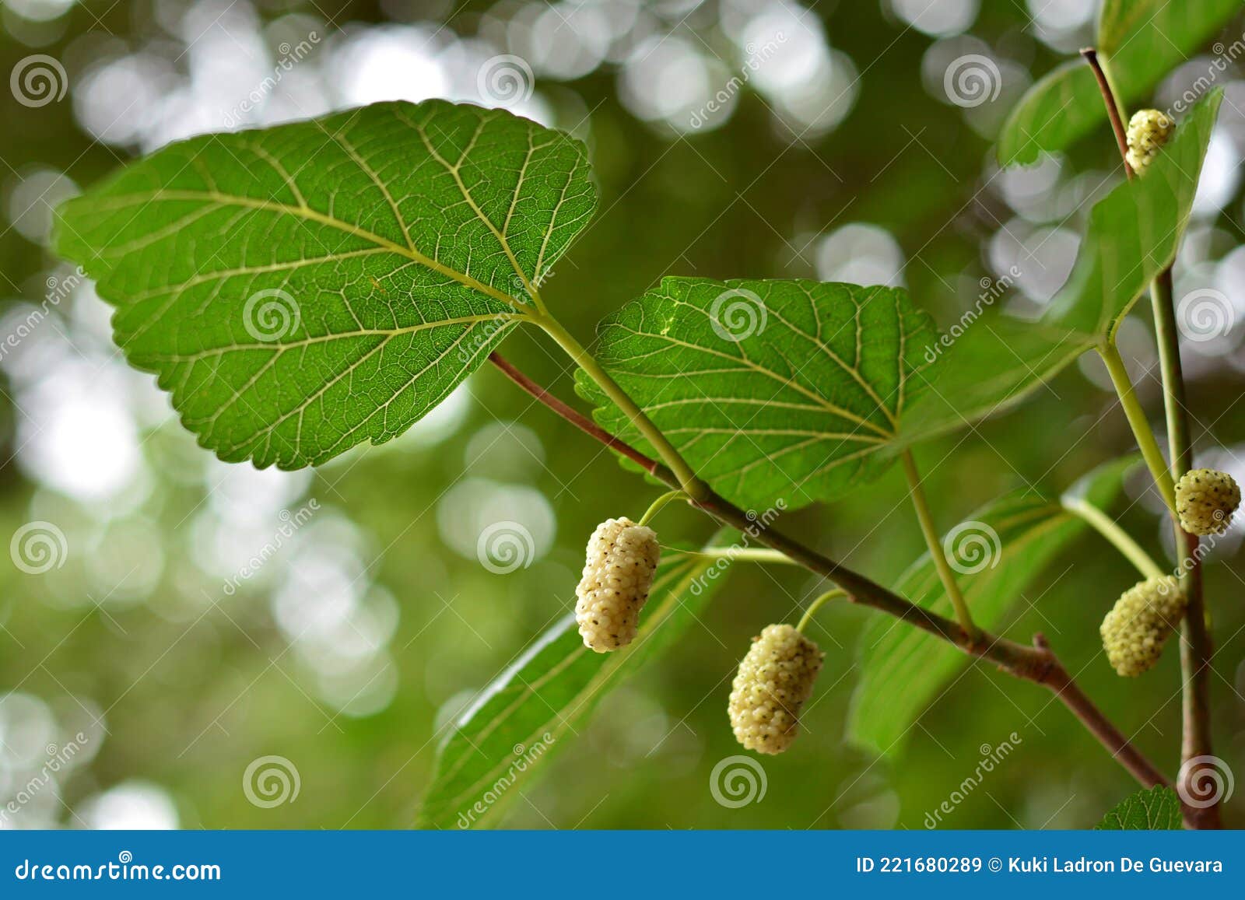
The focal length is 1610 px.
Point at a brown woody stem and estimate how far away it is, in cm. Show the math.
Location: (877, 597)
Opposite edges: (489, 358), (1166, 781)
Apparent span = sqrt((1166 - 489)**2 + (781 - 358)**2) = 798 px
True span ~ 12.1 cm
Depth = focal length * true span / apparent span = 1610 * 12.1 / 798 = 24.4 cm
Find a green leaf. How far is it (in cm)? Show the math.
Location: (327, 265)
Opposite edges: (113, 321), (591, 198)
Apparent span = sqrt((591 - 113)**2 + (321 - 198)**2) = 494 px
True span ~ 6.9 cm
Depth = focal length * true span / apparent span = 1610 * 6.9 / 494 = 22.5 cm
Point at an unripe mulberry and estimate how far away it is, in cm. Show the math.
Location: (615, 583)
Opposite edges: (597, 653), (630, 520)
Apparent span = sqrt((630 - 597)**2 + (653 - 520)**2) = 137 px
True span ~ 1.9 cm
Depth = focal length * true span / apparent span = 1610 * 1.9 / 137 = 22.3 cm
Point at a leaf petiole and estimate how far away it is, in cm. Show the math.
Location: (626, 406)
Opposite edges: (543, 315), (706, 497)
Apparent span = sqrt((706 - 543)**2 + (497 - 315)**2) = 244 px
True span ~ 3.4 cm
Depth = focal length * true span / apparent span = 1610 * 3.4 / 244 = 22.4 cm
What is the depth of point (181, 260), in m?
0.22
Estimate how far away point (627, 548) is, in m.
0.23
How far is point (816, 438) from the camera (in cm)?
25.7
